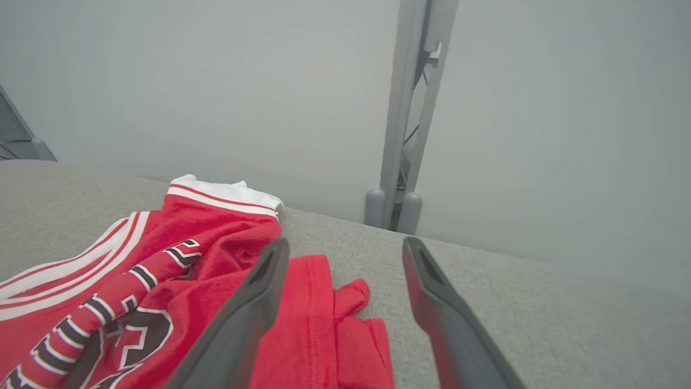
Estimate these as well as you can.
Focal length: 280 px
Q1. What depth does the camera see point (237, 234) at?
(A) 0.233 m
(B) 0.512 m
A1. A

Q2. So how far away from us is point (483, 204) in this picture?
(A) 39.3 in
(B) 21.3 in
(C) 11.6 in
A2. B

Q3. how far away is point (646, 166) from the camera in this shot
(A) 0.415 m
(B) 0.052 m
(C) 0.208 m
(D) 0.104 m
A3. A

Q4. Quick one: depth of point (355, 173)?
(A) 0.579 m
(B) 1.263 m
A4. A

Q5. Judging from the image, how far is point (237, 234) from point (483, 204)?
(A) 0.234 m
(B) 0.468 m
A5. B

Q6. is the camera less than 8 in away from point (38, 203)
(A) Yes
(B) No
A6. B

